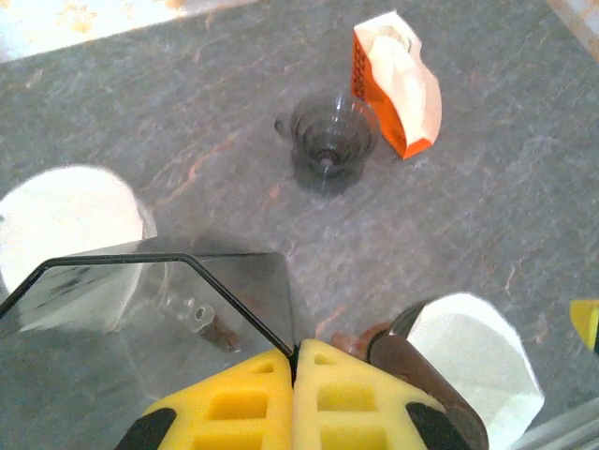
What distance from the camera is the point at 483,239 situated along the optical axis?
467 mm

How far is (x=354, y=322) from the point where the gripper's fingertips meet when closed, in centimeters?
34.8

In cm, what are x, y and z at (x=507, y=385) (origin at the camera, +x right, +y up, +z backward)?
(14.6, -11.0, -25.0)

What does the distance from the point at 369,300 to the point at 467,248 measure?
0.474ft

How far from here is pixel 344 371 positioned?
7.4cm

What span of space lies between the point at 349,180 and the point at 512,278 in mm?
235

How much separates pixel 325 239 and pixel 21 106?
18.47 inches

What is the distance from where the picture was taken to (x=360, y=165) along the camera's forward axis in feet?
1.63

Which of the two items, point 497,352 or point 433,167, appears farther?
point 433,167

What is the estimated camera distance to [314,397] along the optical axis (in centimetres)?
6.6

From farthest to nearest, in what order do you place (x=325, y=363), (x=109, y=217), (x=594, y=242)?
(x=594, y=242) → (x=109, y=217) → (x=325, y=363)

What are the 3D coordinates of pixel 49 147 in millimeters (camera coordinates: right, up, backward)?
(-335, 106, -496)

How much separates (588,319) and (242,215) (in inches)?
14.01

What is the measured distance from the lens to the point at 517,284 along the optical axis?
44.7 centimetres

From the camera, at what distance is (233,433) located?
0.193 feet

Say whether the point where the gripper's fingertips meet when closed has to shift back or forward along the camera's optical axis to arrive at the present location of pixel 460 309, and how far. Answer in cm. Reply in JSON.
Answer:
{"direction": "forward", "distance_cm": 16.7}

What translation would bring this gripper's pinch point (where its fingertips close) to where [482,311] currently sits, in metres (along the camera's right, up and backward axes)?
(0.133, -0.027, -0.168)

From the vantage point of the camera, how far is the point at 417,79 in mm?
431

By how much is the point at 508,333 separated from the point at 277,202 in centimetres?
29.9

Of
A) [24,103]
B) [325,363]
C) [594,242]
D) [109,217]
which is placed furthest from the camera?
[24,103]

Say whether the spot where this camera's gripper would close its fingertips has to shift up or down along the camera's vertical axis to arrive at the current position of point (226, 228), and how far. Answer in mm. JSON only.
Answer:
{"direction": "up", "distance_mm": 32}

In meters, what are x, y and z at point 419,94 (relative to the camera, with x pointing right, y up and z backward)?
(0.148, 0.156, -0.433)

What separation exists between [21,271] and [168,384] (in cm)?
13.1

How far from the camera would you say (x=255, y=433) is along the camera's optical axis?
58 mm

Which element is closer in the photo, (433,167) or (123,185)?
(123,185)

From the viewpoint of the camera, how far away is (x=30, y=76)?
0.54 meters

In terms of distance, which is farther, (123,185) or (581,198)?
(581,198)
